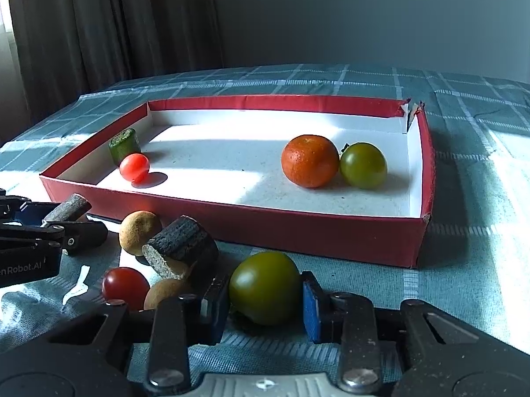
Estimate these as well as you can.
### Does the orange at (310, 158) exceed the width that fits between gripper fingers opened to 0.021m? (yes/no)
Yes.

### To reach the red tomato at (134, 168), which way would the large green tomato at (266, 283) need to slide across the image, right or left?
left

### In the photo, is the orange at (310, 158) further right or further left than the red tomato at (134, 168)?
right

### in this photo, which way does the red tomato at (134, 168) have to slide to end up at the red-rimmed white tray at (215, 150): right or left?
right

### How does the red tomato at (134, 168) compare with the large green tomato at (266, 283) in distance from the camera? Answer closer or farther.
farther

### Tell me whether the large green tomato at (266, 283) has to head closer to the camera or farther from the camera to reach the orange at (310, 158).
farther

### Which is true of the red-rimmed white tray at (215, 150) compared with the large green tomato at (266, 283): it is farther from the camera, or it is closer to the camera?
farther

